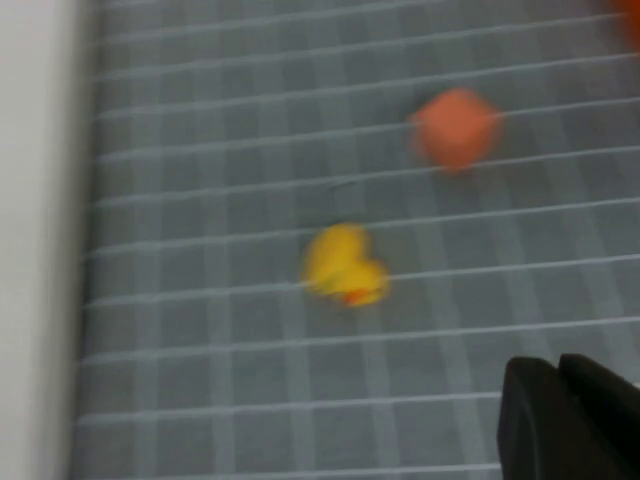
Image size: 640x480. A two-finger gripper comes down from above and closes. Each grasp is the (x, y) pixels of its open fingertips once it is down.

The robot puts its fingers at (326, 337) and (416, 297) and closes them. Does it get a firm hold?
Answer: No

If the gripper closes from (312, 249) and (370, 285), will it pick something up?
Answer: No

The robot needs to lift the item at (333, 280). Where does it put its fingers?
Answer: [[309, 297], [380, 235]]

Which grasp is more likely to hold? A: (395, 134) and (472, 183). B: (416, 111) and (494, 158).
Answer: B

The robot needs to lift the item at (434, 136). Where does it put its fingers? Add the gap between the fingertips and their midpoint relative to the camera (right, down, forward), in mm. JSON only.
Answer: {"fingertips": [[410, 132], [503, 139]], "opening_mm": 65, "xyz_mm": [100, -81, 431]}

